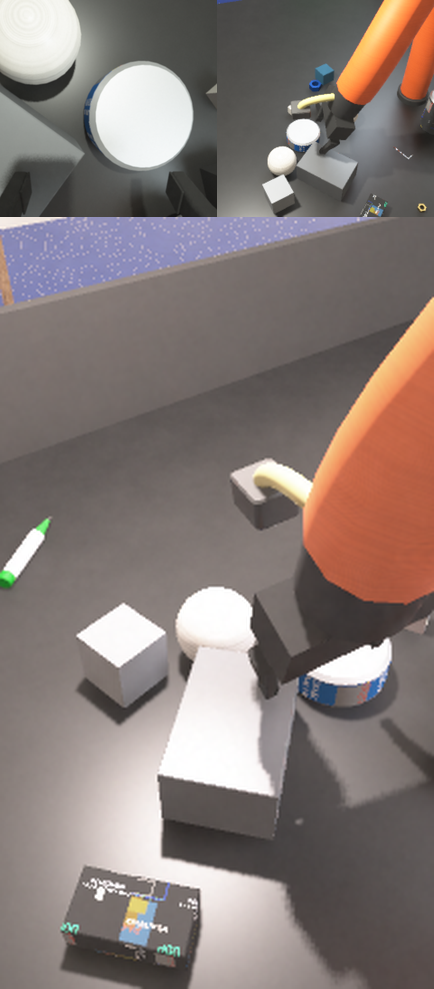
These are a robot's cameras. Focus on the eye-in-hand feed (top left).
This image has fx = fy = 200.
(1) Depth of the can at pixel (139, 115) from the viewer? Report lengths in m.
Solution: approx. 0.155 meters
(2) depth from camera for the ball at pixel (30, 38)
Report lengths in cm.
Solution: approx. 10.5 centimeters
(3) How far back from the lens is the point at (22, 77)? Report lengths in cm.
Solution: approx. 12.1 centimeters
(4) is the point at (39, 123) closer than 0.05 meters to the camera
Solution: no
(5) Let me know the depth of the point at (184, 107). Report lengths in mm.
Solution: approx. 165 millimeters
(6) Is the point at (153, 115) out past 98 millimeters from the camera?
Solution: yes
